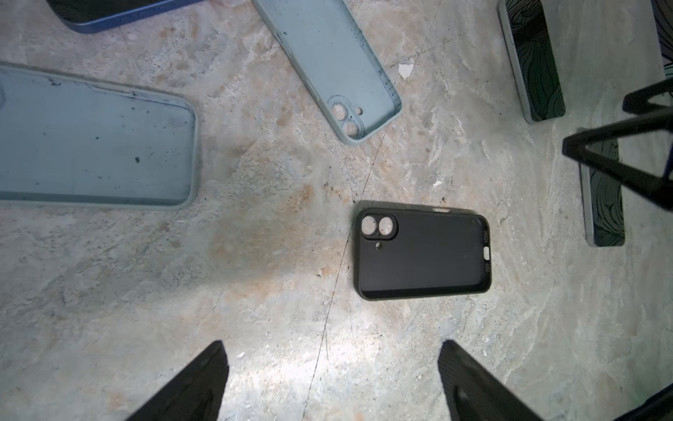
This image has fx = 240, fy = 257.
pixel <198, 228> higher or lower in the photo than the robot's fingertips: higher
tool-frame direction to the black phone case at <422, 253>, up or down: down
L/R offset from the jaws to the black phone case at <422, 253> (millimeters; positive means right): 90
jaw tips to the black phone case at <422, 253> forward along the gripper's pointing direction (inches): 4.9
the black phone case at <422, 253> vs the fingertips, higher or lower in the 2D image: higher
